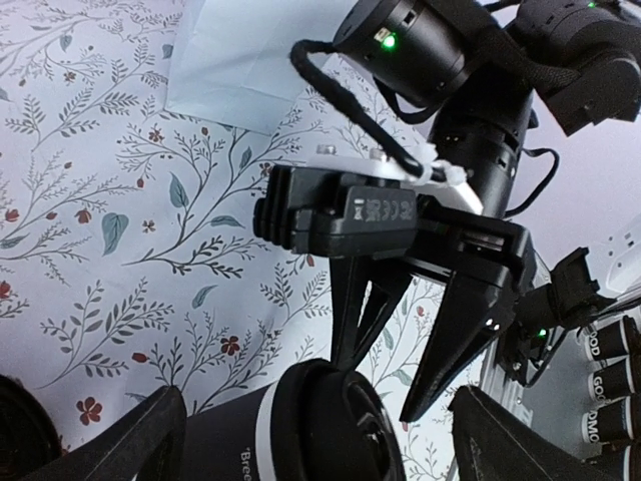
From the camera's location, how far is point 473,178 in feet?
0.50

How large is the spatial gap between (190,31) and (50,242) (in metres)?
0.18

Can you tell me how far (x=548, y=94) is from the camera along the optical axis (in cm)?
12.9

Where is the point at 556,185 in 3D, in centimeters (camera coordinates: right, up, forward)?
(42.8, 8.9, 50.6)

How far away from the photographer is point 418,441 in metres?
0.26

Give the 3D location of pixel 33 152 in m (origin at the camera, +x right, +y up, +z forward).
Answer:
(-0.218, 0.063, 0.193)

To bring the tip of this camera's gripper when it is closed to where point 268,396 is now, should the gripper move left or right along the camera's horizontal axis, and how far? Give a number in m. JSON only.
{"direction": "left", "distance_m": 0.018}

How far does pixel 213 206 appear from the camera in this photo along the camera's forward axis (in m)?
0.26

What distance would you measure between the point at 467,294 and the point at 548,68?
0.11 meters

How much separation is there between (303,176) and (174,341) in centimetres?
16.4

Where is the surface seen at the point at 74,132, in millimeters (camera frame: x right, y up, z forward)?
(-197, 83, 220)

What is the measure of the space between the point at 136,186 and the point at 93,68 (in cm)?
14.8

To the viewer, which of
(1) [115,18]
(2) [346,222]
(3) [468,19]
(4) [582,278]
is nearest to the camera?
(2) [346,222]

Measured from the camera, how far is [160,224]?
0.759 feet

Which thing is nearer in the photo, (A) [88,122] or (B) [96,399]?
(B) [96,399]

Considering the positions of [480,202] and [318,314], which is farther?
[318,314]

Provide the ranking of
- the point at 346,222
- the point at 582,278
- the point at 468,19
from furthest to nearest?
the point at 582,278 → the point at 468,19 → the point at 346,222

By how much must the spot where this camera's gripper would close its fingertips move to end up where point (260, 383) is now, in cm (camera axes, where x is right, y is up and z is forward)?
(-3.9, -5.0, 12.4)

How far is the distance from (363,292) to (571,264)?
1.088 feet

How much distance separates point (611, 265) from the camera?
28.7cm

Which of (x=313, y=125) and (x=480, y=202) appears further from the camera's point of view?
(x=313, y=125)

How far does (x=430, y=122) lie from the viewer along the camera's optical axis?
53.7cm

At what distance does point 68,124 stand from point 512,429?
1.068 ft

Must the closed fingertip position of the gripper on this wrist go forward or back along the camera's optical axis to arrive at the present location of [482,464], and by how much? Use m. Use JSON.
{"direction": "back", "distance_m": 0.020}

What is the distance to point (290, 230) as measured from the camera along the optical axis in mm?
94

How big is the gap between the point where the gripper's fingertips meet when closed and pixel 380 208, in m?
0.06

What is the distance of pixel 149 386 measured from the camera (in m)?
0.18
